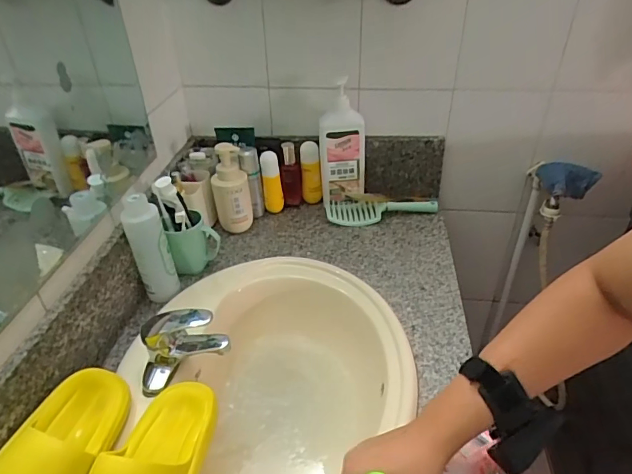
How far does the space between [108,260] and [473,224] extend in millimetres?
838

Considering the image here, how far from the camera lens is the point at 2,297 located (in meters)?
0.546

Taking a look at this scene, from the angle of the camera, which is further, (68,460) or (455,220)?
(455,220)

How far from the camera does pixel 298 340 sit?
858 mm

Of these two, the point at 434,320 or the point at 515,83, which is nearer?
the point at 434,320

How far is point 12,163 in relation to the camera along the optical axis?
1.086m

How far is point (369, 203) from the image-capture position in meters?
0.995

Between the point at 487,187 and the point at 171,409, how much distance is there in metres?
0.855

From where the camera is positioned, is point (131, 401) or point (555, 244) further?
point (555, 244)

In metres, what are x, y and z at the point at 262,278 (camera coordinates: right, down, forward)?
(-0.103, 0.079, 0.856)

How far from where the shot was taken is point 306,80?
906 millimetres

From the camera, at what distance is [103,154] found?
90.7 centimetres

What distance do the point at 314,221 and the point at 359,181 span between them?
0.135 m

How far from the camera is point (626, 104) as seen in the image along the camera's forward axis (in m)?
0.938

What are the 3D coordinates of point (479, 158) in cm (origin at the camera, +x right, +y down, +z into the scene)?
(38.1, -18.4, 105.0)

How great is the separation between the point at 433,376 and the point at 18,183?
39.98 inches

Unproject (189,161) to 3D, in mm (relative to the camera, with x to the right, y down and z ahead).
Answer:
(-270, -160, 957)

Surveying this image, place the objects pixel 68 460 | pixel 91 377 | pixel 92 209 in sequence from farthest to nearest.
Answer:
pixel 92 209, pixel 91 377, pixel 68 460

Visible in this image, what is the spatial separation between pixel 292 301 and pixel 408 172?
0.422 metres

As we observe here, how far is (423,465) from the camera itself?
38.7cm

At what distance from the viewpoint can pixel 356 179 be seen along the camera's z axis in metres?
1.005

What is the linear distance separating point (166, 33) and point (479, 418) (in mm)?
853

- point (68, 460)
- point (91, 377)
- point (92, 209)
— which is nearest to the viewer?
point (68, 460)
